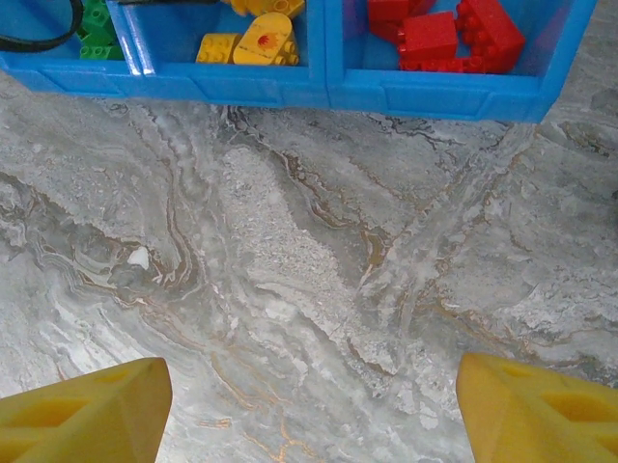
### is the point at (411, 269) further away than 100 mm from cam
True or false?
true

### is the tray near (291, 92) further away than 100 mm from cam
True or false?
true

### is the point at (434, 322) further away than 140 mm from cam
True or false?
true

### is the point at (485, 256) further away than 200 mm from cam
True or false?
true

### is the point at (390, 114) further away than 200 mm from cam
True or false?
true

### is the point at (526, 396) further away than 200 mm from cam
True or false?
false

